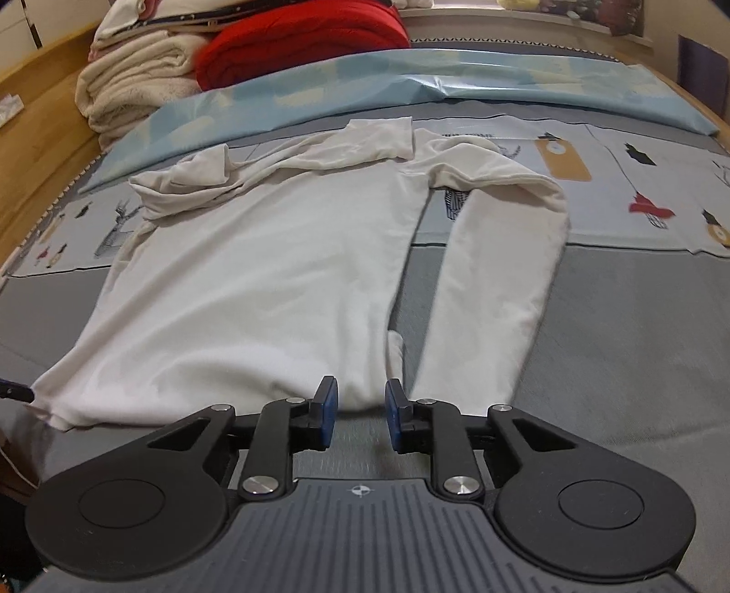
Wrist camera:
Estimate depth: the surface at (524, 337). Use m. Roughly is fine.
0.25
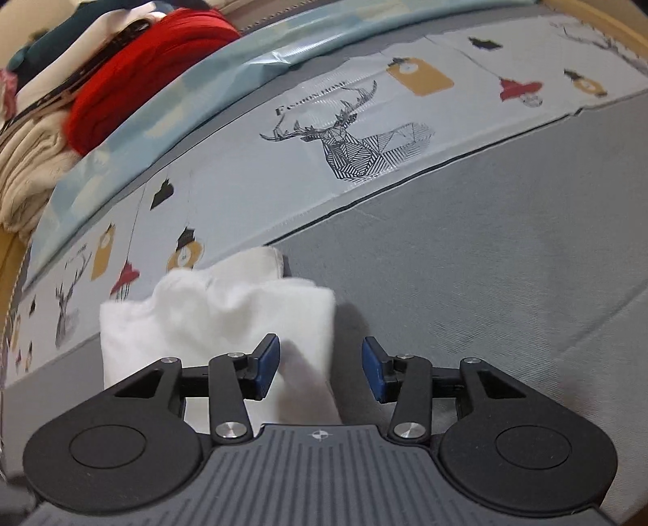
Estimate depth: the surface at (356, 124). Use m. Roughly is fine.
0.35
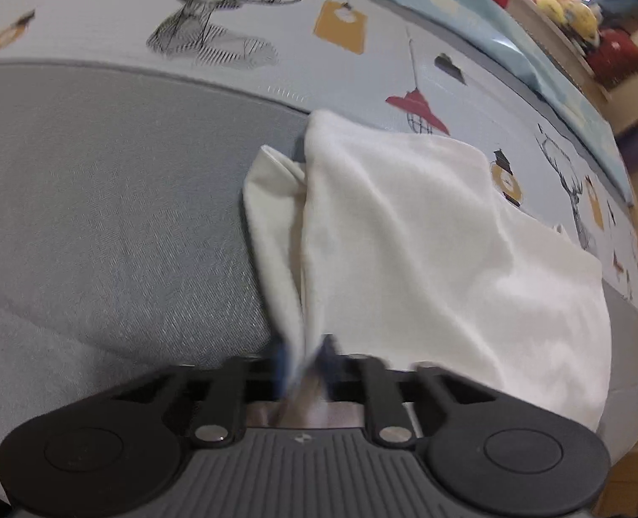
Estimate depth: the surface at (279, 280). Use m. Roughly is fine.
0.16
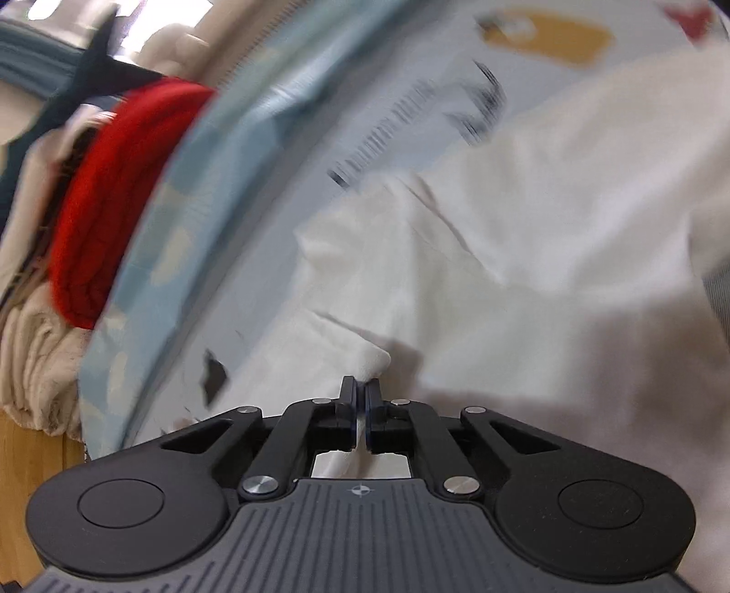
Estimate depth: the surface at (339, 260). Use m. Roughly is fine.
0.24
